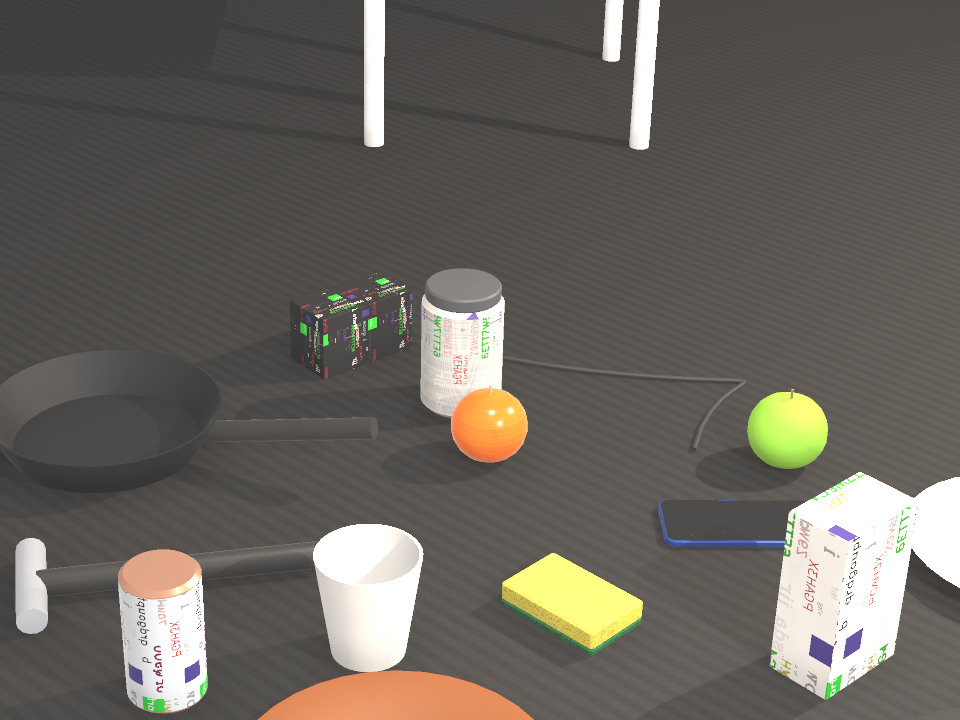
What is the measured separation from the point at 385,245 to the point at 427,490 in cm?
57.6

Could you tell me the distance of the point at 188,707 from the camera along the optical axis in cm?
149.0

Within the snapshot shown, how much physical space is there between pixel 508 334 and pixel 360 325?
0.631 ft

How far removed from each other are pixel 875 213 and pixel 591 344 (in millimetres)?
561

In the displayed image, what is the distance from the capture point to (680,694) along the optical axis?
60.19 inches

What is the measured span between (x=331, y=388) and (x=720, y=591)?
1.717 feet

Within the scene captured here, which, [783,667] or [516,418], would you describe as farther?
[516,418]

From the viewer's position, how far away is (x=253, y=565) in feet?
5.406

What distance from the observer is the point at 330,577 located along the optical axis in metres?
1.495

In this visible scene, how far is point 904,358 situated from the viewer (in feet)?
6.791

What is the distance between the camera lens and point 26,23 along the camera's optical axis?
3.036 metres

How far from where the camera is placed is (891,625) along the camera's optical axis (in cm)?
156.0

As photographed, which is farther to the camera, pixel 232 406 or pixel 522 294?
pixel 522 294

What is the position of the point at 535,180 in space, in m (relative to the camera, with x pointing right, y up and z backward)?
(0.076, 0.246, -2.500)

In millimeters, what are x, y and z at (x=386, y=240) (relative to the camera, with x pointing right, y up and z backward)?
(-119, 151, -2314)

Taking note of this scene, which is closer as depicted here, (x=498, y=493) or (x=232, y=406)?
(x=498, y=493)

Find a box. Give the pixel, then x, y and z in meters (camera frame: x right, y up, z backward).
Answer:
[842,583], at (0.292, -0.180, -1.470)

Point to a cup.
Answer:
(368, 610)

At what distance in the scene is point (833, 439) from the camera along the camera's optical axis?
1906mm
